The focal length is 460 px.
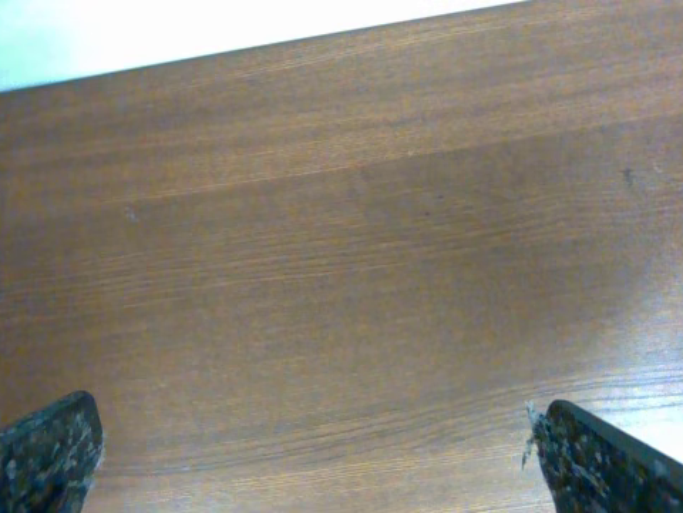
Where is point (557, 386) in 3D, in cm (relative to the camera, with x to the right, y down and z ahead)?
(19.8, 12.0, 42.9)

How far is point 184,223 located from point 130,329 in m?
0.119

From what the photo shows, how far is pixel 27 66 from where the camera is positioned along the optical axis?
1.534ft

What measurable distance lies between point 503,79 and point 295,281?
11.67 inches

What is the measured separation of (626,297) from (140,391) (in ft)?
1.552

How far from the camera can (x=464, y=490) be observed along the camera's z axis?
1.368 ft

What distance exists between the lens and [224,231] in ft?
1.520

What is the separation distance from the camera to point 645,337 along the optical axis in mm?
432

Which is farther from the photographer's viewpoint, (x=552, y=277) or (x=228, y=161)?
(x=228, y=161)

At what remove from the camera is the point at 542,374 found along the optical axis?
0.430 meters

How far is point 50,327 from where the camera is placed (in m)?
0.455

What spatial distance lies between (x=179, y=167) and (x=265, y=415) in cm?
26.4

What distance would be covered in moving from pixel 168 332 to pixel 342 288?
0.578 ft

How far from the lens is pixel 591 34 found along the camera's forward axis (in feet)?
1.578

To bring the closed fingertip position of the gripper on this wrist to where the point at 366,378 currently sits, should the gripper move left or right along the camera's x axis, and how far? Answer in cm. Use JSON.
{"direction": "right", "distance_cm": 2.7}

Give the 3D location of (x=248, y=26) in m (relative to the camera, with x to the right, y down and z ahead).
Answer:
(-0.095, -0.233, 0.464)

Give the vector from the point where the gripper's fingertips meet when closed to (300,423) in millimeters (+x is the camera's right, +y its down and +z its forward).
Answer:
(-35, 123, 336)

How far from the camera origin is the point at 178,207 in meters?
0.469

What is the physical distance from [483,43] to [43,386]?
56.6 cm

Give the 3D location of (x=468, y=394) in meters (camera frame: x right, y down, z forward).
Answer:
(0.118, 0.127, 0.430)

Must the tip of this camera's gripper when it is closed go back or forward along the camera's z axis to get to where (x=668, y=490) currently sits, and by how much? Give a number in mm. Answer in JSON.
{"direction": "back", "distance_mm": 31}

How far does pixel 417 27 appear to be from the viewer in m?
0.489

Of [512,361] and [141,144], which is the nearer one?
[512,361]

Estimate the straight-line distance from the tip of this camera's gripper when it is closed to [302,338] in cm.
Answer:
35.3
